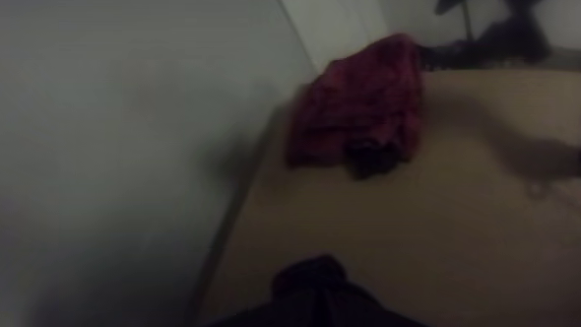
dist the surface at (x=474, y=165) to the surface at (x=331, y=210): 26.0cm
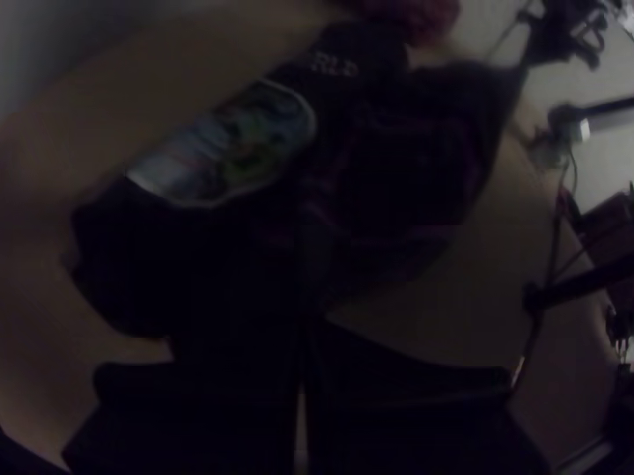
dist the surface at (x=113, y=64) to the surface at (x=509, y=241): 64.1cm
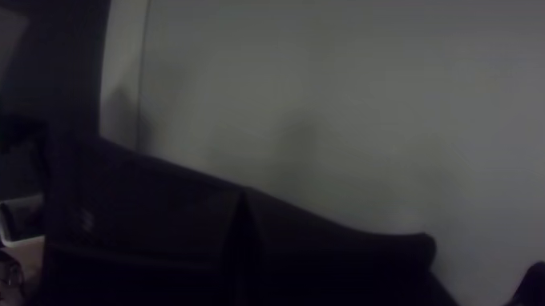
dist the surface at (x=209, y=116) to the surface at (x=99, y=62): 102.7cm
